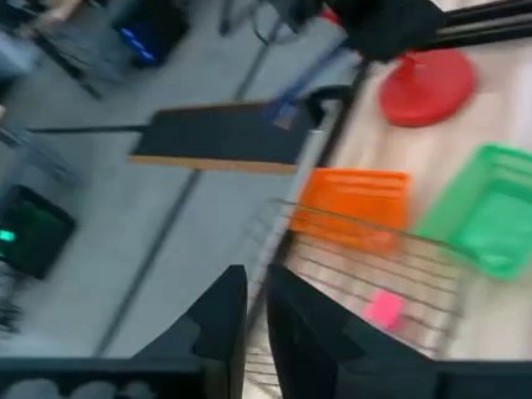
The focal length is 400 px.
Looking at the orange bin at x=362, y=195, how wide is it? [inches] 6.2
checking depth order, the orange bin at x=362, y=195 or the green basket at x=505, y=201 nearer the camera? green basket
